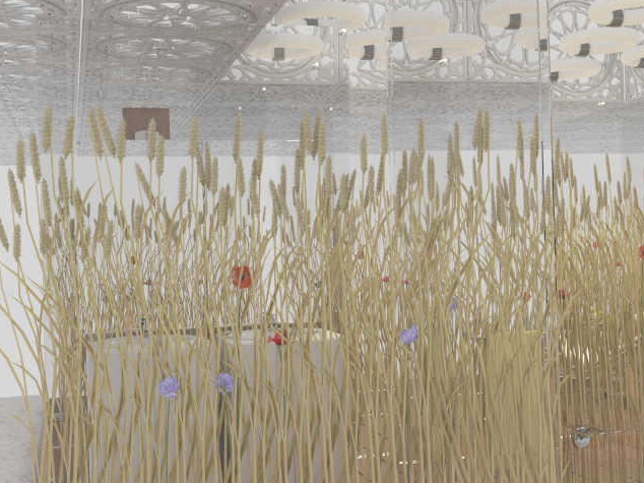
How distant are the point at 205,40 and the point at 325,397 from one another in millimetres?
1150

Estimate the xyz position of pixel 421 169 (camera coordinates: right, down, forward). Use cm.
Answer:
(32, -23, 289)

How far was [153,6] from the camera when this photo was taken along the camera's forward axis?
8.76ft

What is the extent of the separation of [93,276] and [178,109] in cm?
55

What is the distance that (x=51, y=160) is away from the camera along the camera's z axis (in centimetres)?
259

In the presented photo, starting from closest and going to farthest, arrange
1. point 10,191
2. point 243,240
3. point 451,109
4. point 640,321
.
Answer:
point 10,191
point 243,240
point 451,109
point 640,321

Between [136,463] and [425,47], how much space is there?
1568 mm

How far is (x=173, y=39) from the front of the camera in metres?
2.68

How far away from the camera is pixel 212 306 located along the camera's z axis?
2.71m

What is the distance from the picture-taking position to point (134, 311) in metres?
2.65

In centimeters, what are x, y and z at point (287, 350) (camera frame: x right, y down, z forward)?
(-10, 33, 277)

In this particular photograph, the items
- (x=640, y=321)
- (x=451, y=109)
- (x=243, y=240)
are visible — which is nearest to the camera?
(x=243, y=240)

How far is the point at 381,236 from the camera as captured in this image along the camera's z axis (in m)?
2.85

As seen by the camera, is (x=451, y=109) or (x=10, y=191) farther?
(x=451, y=109)

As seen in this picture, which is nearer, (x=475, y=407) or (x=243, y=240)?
(x=243, y=240)

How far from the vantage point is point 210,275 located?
2708 mm

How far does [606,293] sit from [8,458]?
9.97ft

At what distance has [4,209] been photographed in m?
2.55

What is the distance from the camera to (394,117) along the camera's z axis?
113 inches

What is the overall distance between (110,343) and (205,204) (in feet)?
1.62

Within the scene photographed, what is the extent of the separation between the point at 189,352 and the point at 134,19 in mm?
996

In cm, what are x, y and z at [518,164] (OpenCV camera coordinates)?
(65, -26, 299)

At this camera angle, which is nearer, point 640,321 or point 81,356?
point 81,356
